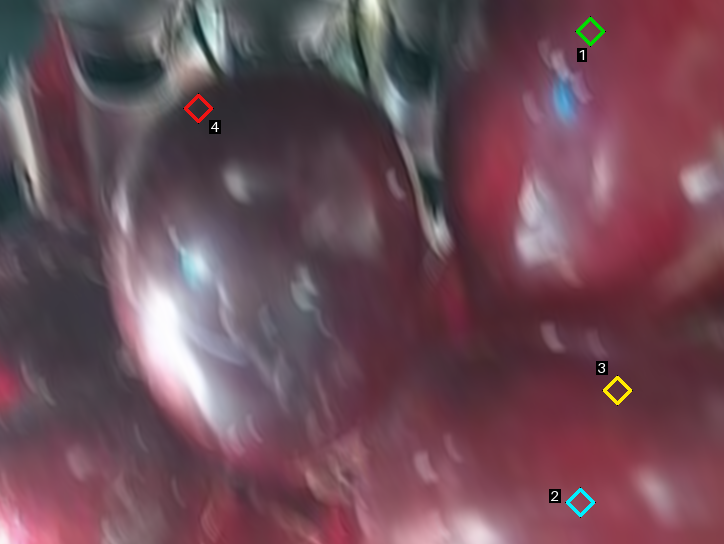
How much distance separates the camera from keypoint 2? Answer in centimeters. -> 6.9 centimetres
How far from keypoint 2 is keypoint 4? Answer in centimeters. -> 5.0 centimetres
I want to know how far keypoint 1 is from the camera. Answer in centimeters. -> 7.0 centimetres
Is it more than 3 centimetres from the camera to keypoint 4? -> Yes
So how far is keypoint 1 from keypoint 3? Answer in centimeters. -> 2.8 centimetres
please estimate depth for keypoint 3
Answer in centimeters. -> 7.2 centimetres
